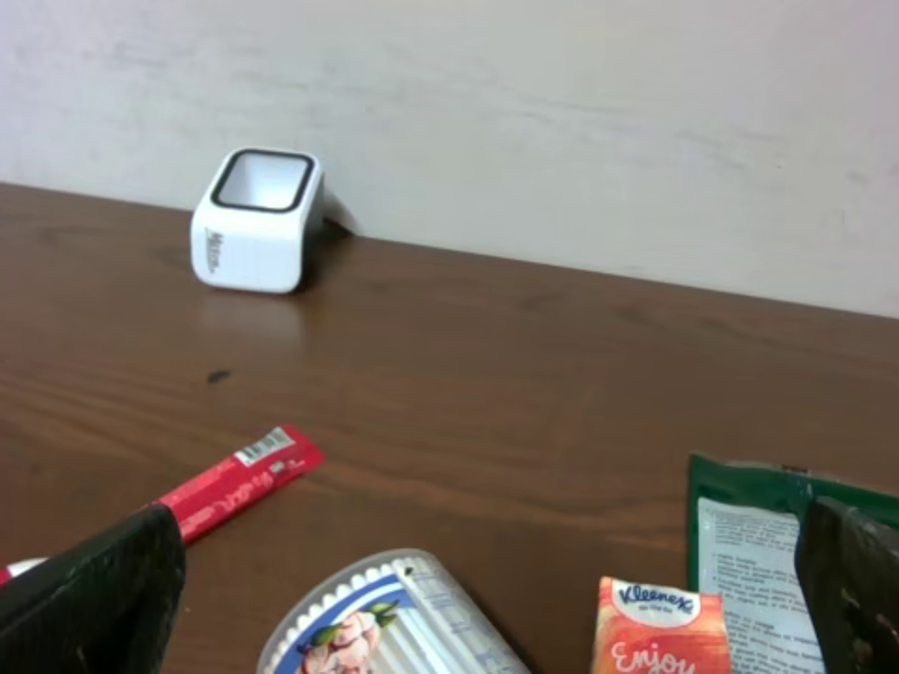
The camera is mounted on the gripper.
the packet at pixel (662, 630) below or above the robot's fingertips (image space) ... below
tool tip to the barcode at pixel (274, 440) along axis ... 21.1 centimetres
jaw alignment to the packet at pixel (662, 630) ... 7.1 centimetres to the right / 13.3 centimetres down
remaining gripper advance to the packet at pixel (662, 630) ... 9.7 centimetres
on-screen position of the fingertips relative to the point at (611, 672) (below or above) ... above
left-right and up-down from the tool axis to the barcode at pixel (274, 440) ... 11.6 centimetres to the left / 12.4 centimetres down
